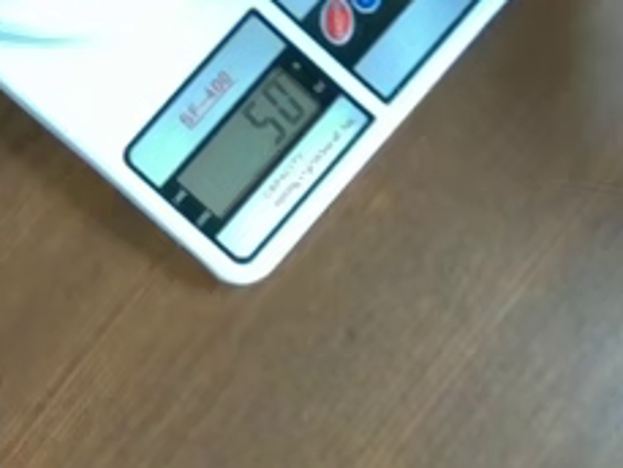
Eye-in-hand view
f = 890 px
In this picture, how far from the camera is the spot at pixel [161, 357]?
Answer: 298 millimeters
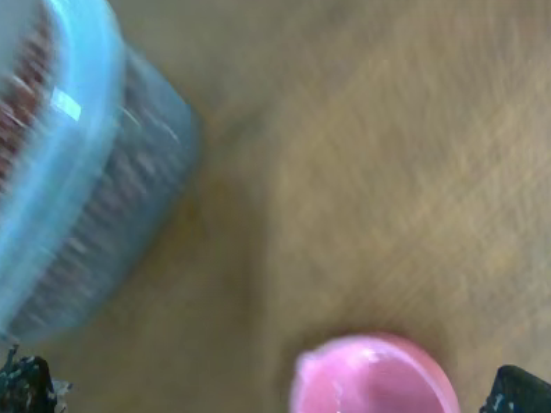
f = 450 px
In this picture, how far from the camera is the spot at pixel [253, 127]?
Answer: 196 millimeters
